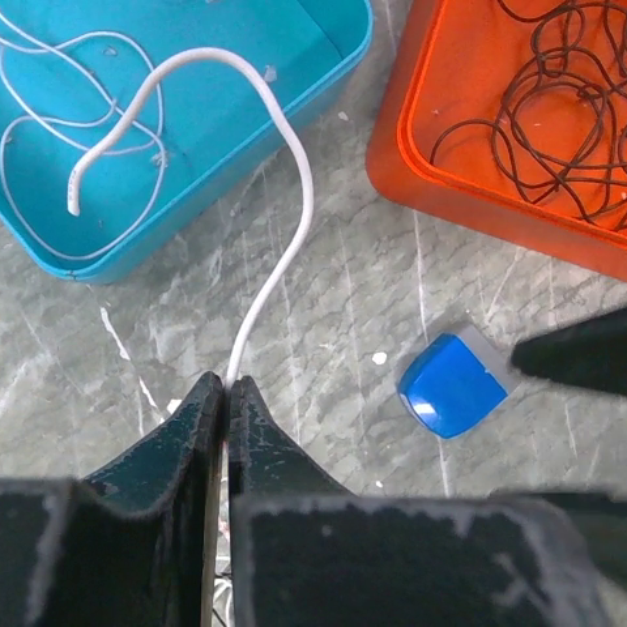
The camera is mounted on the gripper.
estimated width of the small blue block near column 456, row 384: 2.1 inches
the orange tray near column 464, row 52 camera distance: 11.9 inches
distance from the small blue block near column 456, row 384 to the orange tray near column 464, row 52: 7.0 inches
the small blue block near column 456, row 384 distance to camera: 11.3 inches
